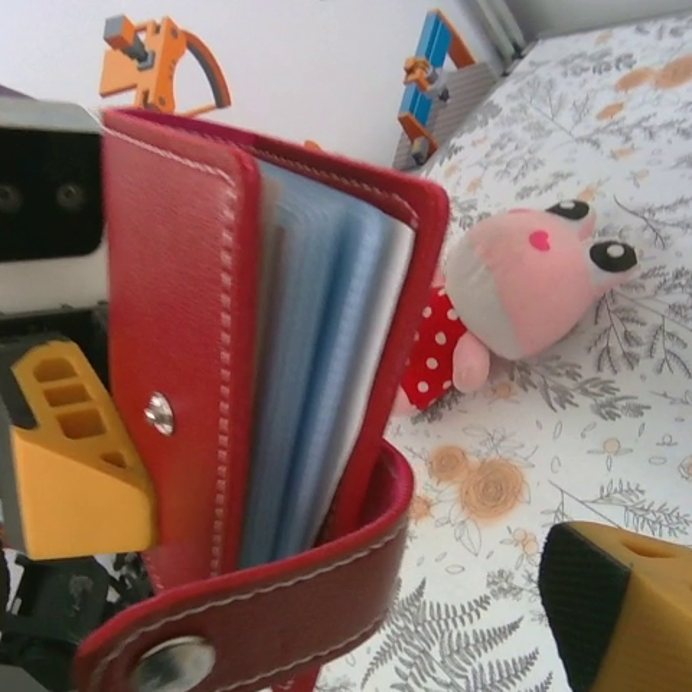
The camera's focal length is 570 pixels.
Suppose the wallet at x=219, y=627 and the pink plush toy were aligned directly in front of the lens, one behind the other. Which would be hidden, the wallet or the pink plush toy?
The pink plush toy.
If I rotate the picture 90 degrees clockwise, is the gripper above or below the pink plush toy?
Above.
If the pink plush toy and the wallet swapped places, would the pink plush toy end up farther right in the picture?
No.
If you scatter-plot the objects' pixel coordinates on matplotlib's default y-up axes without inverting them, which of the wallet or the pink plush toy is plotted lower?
The pink plush toy.
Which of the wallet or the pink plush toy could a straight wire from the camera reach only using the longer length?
The pink plush toy.
